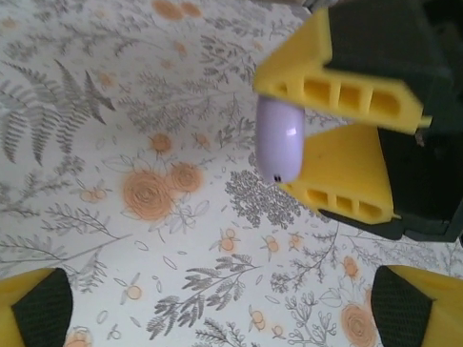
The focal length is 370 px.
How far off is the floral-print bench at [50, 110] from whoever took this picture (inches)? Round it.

~12 inches.

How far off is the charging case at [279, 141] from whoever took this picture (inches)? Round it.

~6 inches.

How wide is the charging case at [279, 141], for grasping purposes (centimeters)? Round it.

~2 centimeters.

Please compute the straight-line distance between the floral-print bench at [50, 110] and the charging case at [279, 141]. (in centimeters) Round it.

~22 centimeters.

